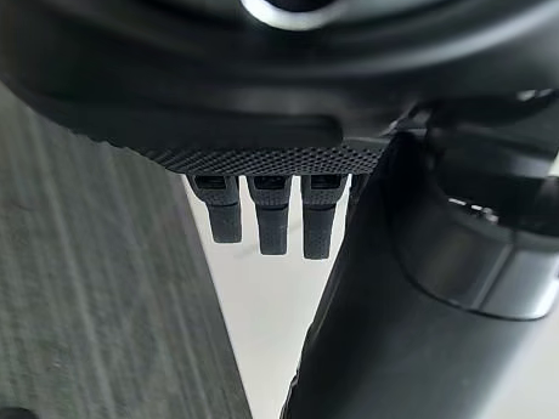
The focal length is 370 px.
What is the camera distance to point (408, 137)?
56mm

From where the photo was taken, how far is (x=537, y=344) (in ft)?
1.193

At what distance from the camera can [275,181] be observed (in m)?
0.136

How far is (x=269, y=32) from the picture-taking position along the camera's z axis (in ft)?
0.151

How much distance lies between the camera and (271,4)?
0.147 feet

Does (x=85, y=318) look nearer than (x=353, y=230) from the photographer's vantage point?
No

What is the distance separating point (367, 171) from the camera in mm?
105

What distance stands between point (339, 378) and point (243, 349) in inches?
27.59

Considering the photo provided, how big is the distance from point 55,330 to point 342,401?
0.588 meters

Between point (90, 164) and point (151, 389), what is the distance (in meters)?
0.392

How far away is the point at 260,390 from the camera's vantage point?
685mm

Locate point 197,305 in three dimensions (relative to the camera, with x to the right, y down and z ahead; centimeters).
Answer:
(-15.9, 18.6, 70.1)

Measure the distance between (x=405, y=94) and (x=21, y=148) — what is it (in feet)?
2.234

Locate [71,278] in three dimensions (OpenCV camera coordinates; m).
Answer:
(-0.317, 0.107, 0.568)

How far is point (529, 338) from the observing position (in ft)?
0.173

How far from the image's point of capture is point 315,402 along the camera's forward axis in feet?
0.216

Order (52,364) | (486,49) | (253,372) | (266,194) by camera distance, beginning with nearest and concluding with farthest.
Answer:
(486,49) < (266,194) < (52,364) < (253,372)

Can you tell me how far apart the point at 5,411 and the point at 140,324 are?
0.200 metres

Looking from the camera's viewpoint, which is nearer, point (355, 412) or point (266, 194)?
point (355, 412)

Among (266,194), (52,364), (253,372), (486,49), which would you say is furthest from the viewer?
(253,372)

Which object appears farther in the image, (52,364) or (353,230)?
(52,364)

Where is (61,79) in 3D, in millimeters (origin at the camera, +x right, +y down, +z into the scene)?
(-29, -17, 52)

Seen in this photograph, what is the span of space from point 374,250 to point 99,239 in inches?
25.38
